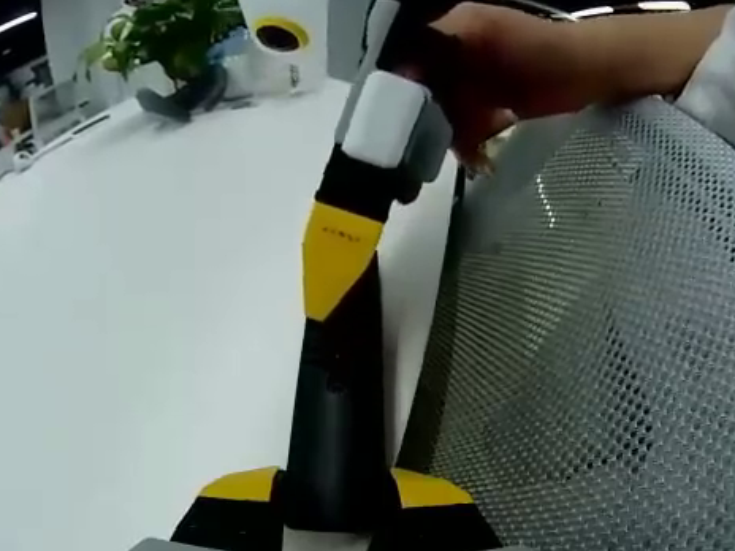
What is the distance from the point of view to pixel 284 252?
0.216 m

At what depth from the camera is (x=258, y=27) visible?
0.119 m

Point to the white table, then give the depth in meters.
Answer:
(100, 339), 0.156 meters

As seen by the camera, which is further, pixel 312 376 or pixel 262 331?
pixel 262 331

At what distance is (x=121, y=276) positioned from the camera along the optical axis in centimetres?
19.7

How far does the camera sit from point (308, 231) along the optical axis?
0.115m

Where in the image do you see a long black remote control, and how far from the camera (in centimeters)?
[335, 402], 11.9 centimeters

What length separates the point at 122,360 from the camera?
14.8 cm

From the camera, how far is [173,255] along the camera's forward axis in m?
0.214

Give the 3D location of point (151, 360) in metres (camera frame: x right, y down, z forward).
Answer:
(-0.117, 0.045, 0.151)

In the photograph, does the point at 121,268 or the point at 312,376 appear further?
the point at 121,268

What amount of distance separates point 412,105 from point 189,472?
165 mm

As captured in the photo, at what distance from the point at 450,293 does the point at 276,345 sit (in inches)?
4.06

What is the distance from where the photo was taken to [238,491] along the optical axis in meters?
0.076

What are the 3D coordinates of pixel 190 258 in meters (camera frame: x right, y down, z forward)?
(-0.123, -0.013, 0.211)

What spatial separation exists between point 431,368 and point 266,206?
0.596 feet

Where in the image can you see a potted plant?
[171, 30]

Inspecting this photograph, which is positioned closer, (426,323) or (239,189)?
(426,323)

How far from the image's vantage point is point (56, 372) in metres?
0.134

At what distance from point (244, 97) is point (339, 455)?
0.661m
